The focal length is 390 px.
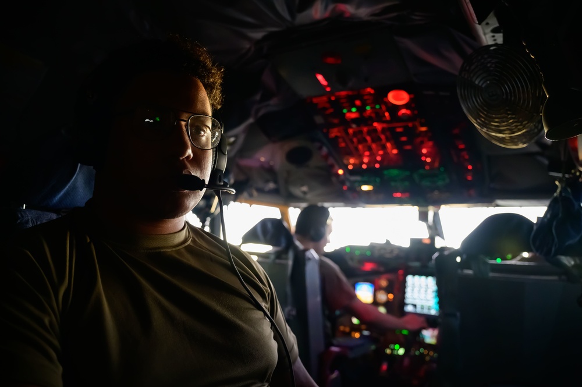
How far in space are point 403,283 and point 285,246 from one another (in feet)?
3.37

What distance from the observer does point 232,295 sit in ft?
3.36

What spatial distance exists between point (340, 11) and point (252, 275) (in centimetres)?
132

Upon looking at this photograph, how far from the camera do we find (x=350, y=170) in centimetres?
334

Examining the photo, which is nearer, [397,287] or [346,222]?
[397,287]

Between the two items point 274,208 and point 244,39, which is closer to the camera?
point 244,39

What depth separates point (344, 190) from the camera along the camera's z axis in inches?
140

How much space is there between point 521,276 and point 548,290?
6.4 inches

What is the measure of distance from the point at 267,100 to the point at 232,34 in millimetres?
740

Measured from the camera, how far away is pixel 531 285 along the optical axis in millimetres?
1855

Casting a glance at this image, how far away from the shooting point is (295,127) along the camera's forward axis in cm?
303

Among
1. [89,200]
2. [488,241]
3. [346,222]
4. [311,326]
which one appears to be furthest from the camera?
[346,222]

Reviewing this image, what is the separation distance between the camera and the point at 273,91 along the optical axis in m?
2.67

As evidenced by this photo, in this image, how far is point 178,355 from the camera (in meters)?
0.81

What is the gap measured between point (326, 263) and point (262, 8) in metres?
1.78

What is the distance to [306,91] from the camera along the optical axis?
2709 millimetres

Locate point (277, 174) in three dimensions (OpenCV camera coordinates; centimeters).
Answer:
(-13, -19, 393)

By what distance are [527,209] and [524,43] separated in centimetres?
242

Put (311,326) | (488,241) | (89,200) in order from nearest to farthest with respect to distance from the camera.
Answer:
(89,200) < (488,241) < (311,326)

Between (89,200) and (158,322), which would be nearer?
(158,322)

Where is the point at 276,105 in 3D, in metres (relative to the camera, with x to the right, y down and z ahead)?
(-0.10, -0.63, 2.82)

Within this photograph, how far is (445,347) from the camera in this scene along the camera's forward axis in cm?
205

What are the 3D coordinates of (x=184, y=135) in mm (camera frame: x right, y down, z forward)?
(-279, -151, 1024)
